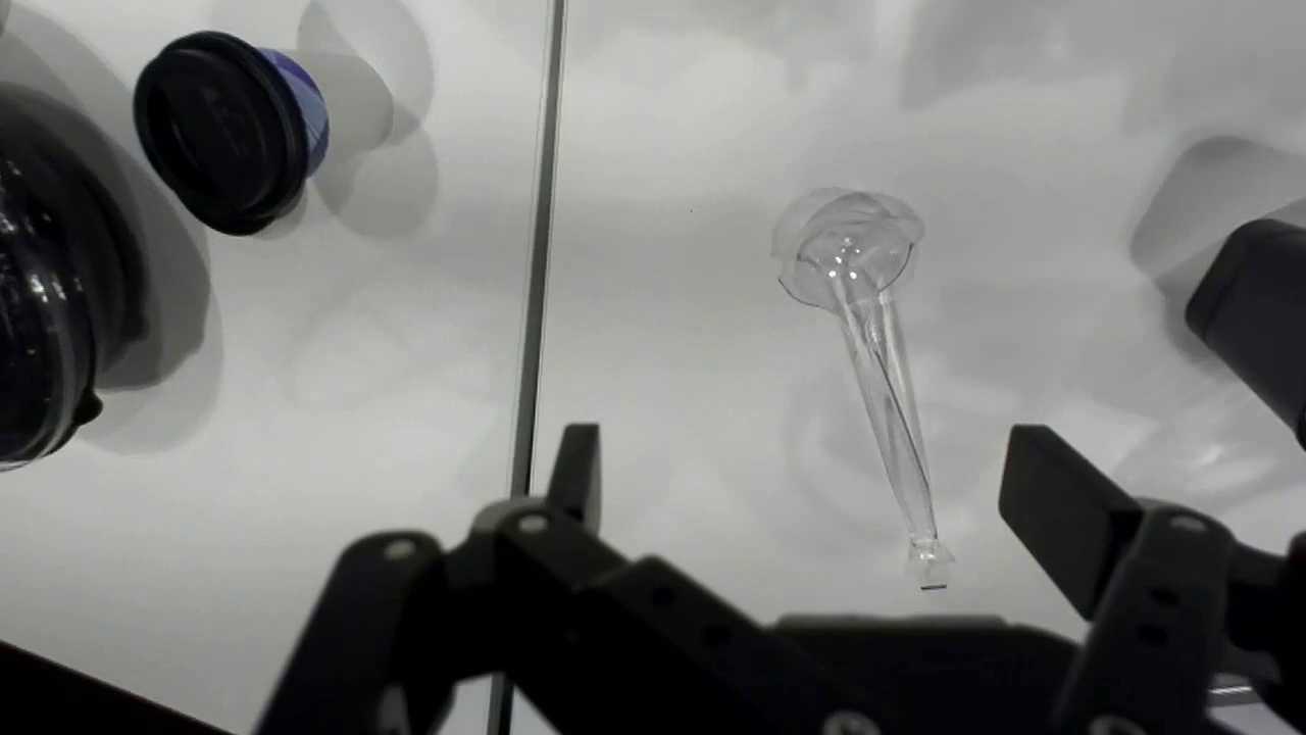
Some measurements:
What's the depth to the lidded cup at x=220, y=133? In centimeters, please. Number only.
31.8

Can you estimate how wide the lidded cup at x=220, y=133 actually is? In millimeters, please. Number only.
79

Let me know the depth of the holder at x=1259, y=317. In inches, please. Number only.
11.5

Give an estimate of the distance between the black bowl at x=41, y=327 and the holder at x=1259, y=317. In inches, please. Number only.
22.9

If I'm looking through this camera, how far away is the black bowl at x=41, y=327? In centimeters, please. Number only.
40.9

